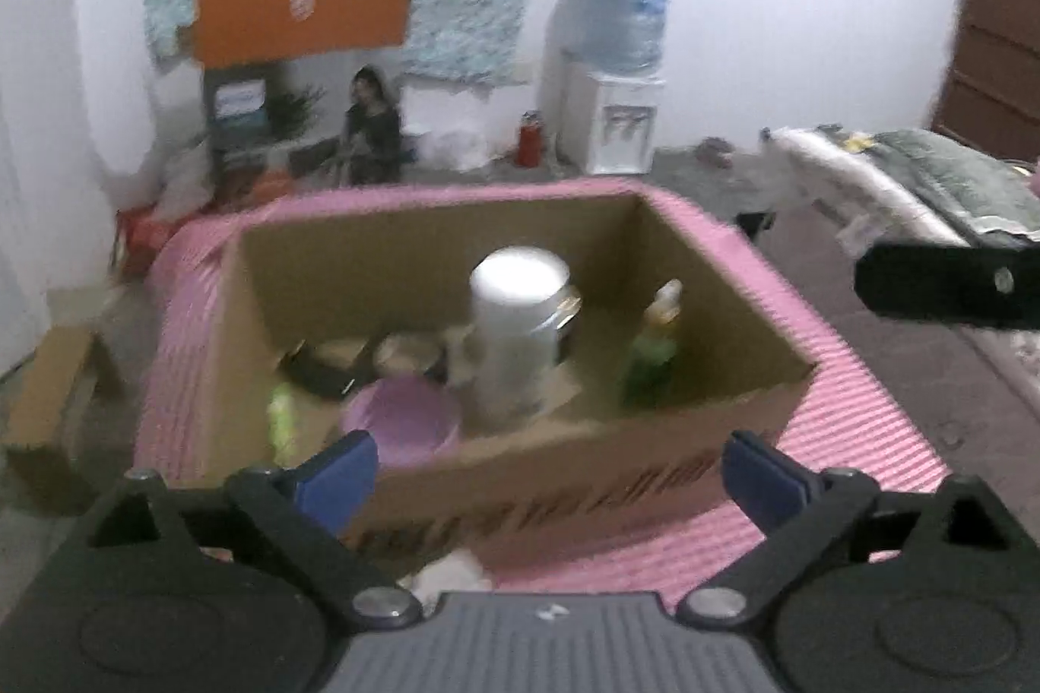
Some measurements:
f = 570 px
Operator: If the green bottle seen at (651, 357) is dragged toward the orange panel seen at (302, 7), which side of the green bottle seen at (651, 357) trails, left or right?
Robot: Right
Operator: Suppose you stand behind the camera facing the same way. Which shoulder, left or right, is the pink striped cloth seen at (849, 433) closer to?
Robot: Right
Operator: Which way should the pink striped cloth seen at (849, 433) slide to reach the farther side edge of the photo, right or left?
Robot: Left
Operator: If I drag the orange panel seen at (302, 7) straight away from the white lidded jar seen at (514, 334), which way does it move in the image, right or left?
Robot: Left
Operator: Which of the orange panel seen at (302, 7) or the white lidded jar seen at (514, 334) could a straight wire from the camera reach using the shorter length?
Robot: The white lidded jar
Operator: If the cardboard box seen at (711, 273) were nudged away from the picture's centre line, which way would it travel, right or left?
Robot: Right
